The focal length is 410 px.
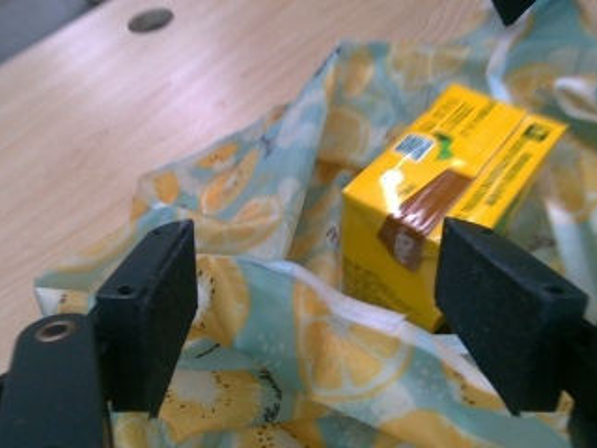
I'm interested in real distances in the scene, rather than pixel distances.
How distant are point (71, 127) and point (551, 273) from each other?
1.162ft

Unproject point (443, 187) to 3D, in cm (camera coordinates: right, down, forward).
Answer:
(4.4, -1.1, 12.7)

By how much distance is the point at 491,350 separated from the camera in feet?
0.250

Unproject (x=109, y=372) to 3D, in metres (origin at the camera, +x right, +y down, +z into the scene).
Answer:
(-0.033, 0.026, 0.069)

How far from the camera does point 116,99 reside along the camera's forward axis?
341mm

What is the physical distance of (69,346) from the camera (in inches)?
2.33

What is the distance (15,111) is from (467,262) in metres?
0.405

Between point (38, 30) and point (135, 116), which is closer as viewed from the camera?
point (135, 116)

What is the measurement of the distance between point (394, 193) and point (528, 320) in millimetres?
68

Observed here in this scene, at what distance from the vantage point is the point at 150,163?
292 millimetres

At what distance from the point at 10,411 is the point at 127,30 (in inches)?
17.67

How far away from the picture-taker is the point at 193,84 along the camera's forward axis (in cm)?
34.2

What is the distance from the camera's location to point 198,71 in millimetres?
353

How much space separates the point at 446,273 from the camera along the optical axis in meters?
0.091

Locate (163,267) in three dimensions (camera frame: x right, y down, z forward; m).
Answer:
(-0.026, 0.009, 0.078)

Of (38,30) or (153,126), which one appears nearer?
(153,126)

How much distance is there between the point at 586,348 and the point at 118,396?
0.250 ft

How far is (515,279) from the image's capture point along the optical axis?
0.069 metres

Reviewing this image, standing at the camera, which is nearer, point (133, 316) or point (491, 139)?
point (133, 316)

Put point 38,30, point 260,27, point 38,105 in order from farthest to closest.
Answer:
1. point 38,30
2. point 260,27
3. point 38,105

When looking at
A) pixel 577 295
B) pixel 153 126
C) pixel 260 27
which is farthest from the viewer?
pixel 260 27

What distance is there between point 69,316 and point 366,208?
9.0 centimetres

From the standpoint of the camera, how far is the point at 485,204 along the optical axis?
4.77 inches
